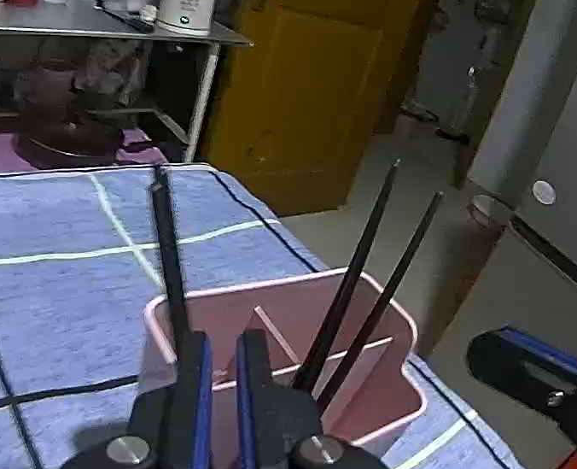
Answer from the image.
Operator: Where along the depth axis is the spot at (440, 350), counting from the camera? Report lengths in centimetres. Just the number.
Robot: 136
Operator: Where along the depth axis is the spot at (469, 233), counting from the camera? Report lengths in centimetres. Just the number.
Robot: 257
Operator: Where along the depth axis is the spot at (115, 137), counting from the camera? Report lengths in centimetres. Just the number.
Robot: 139
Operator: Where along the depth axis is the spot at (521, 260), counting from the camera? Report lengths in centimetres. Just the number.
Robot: 114
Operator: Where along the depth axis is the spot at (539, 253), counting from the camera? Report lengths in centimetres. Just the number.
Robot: 111
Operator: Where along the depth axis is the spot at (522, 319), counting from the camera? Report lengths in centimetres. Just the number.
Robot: 115
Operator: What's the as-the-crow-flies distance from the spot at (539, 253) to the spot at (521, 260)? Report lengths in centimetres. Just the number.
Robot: 5
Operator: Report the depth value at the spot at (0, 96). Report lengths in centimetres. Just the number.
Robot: 133
